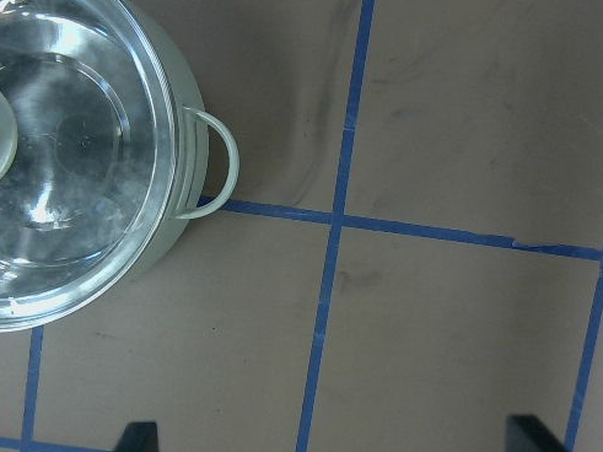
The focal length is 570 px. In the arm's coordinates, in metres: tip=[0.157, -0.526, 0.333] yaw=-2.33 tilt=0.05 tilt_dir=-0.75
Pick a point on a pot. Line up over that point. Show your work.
Pot: pixel (186, 159)
Going straight down, the gripper lands at: (301, 269)
Offset right in the image: about -0.074 m
Offset up in the image: about 0.088 m
Image right, in the arm's axes = (cos(yaw), sin(yaw)) = (cos(-2.33), sin(-2.33)) = (-0.688, -0.725)
Image up, in the arm's axes = (-sin(yaw), cos(yaw)) = (0.725, -0.688)
Move = offset right * image right + offset up * image up = -0.074 * (-0.688, -0.725) + 0.088 * (0.725, -0.688) = (0.115, -0.007) m
New position = tip + move = (0.157, -0.526) + (0.115, -0.007) = (0.272, -0.533) m
Distance to move = sqrt(0.115^2 + (-0.007)^2) = 0.115 m
Lined up before the move (within 0.02 m)? 0.115 >= 0.02, so no
